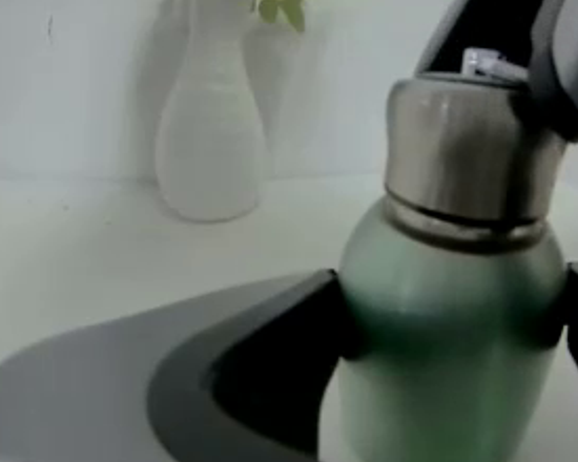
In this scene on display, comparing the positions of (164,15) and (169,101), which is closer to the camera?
(169,101)

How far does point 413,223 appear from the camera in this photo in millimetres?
87

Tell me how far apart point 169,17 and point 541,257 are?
407mm

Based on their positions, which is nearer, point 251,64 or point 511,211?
point 511,211

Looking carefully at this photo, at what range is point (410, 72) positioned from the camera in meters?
0.390

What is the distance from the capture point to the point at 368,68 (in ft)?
1.252

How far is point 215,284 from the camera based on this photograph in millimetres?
242

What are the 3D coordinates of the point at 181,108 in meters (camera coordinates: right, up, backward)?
(-0.096, 0.097, -0.275)

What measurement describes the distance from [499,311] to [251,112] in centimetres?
27.8

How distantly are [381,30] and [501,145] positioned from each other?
15.35 inches

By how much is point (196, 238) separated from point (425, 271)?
0.786ft

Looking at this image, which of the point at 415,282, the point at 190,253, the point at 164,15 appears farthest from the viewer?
the point at 164,15

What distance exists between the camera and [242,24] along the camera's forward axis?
262 mm

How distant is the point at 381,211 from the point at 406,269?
20mm

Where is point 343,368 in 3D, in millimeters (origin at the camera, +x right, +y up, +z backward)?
(18, -53, -127)

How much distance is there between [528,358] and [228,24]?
0.997ft

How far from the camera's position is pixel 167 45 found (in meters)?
0.340

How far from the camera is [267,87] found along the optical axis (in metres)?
0.379

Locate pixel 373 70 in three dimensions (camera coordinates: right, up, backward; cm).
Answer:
(10.1, 21.4, -38.4)

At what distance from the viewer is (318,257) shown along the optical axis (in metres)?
0.270

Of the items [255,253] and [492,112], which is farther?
[255,253]

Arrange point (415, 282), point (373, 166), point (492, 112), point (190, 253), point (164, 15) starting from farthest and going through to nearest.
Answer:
point (373, 166)
point (164, 15)
point (190, 253)
point (415, 282)
point (492, 112)

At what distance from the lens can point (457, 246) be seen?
8.0 centimetres
